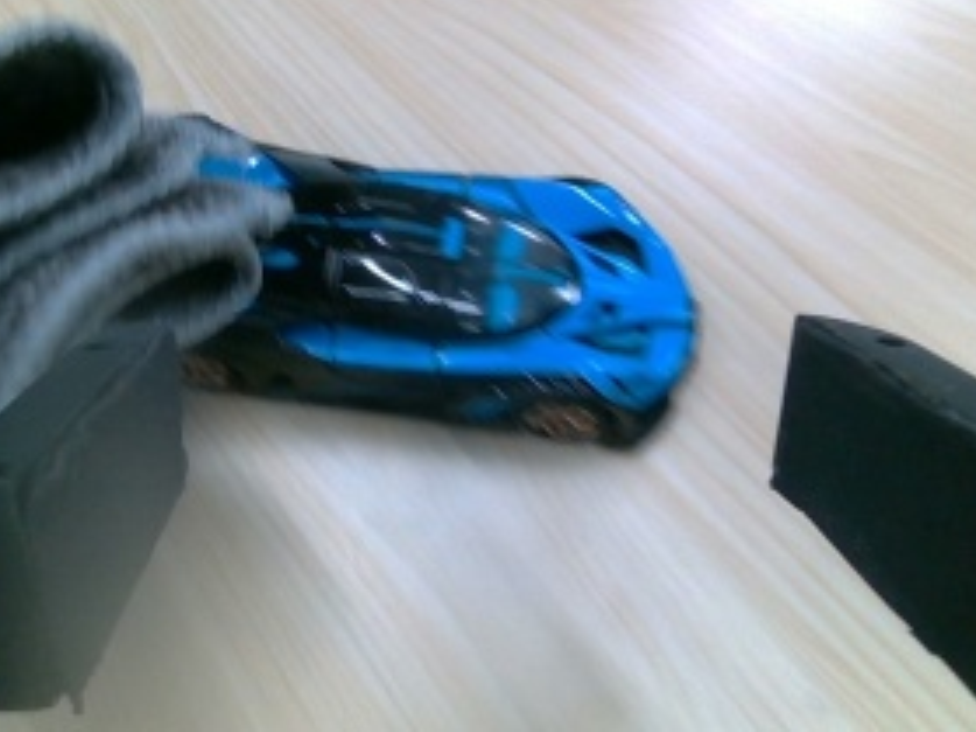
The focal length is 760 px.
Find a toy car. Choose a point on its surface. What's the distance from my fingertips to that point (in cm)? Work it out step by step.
Where the fingertips would meet: pixel (471, 355), depth ~ 11.2 cm
Toy car: pixel (477, 299), depth ~ 18.0 cm
Forward = object depth - fingertip depth = 18.0 - 11.2 = 6.8 cm
Right of the fingertips ~ 0.7 cm
Down from the fingertips ~ -0.9 cm
Total distance = sqrt(forward**2 + right**2 + down**2) = sqrt(6.8**2 + 0.7**2 + (-0.9)**2) = 6.9 cm
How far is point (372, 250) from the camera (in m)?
0.181
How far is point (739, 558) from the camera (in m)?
0.169
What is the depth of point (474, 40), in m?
0.277
